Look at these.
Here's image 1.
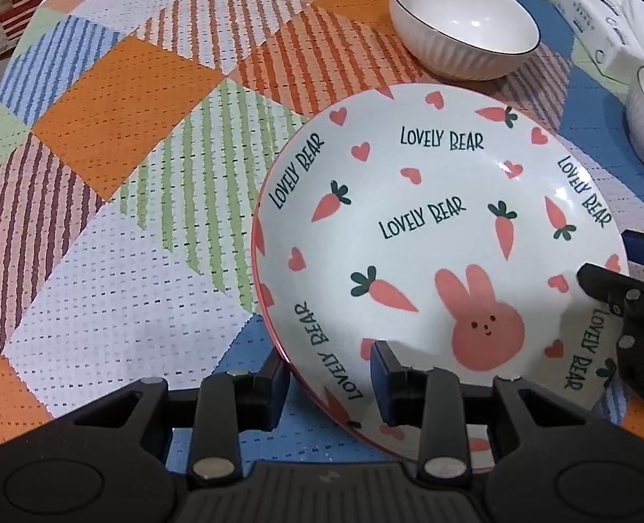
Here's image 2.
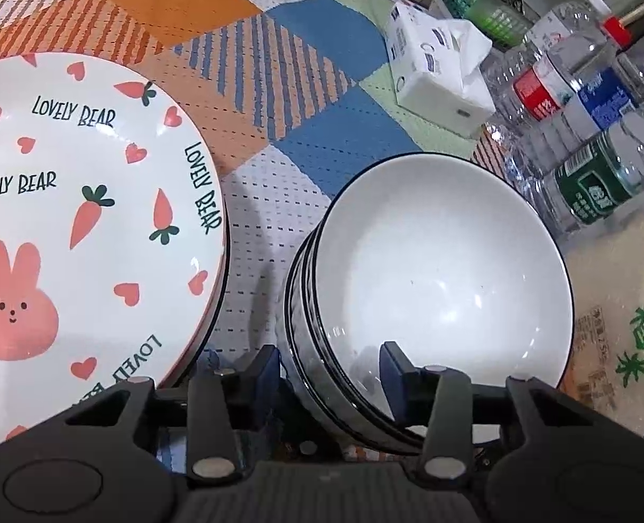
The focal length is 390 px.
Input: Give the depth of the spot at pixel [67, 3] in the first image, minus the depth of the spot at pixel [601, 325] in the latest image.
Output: 68 mm
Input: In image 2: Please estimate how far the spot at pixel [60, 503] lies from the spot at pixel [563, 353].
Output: 185 mm
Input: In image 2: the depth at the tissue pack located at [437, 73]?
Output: 317 mm
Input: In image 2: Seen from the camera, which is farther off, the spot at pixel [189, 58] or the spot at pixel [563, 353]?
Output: the spot at pixel [189, 58]
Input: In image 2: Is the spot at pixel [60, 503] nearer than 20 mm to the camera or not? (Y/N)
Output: N
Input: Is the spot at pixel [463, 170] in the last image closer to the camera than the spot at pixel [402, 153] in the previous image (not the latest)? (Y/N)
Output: Y
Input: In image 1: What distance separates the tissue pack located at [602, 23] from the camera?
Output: 280 mm
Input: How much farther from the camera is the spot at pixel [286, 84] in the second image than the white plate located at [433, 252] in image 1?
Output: 95 mm
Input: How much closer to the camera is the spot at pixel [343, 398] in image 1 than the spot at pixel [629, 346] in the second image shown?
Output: 64 mm
